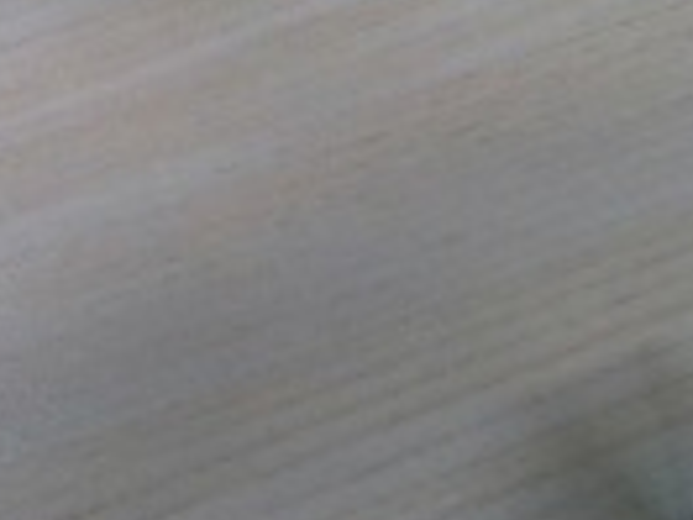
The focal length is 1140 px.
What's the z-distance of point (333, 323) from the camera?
111 mm
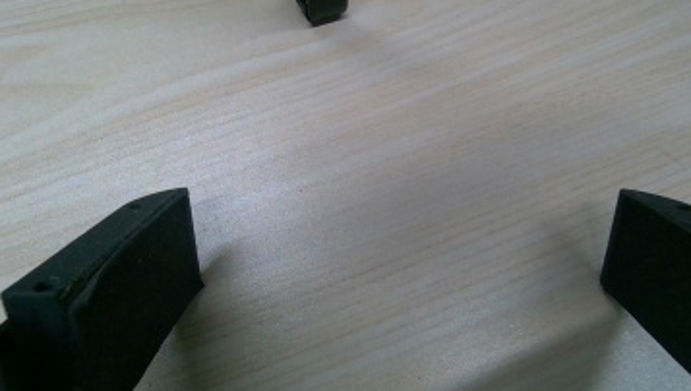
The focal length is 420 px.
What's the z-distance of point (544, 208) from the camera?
104 mm
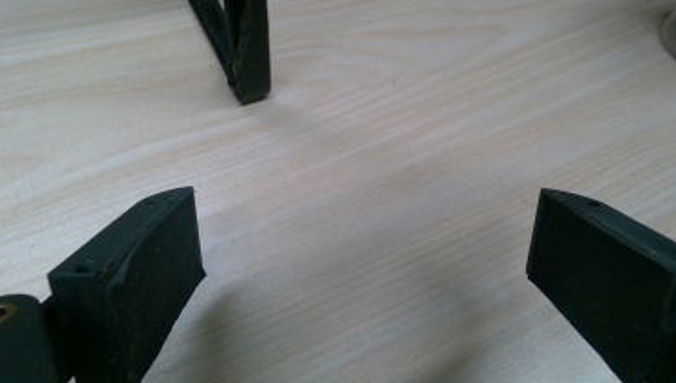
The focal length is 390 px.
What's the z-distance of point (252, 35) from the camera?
120 mm
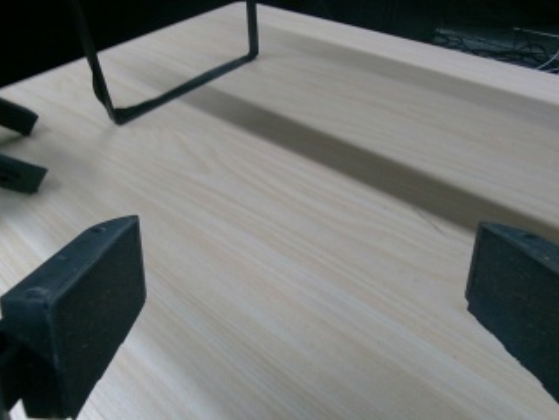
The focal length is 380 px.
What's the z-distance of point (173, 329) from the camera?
208 mm
